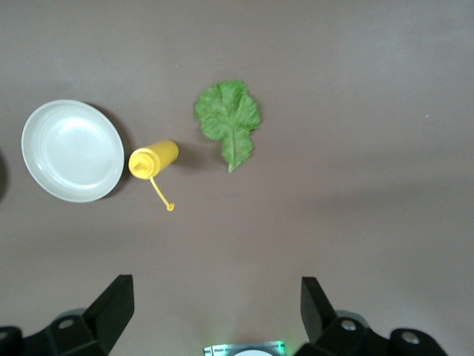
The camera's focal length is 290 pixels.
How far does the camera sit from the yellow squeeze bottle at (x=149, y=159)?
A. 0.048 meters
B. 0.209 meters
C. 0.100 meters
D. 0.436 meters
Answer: D
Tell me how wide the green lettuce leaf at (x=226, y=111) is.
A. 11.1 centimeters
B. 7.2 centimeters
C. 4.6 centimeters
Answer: A
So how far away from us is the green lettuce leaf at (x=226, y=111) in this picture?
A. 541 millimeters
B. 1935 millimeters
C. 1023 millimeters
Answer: A
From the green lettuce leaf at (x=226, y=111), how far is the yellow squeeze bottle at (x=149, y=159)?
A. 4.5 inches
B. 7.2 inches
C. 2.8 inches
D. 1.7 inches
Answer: B
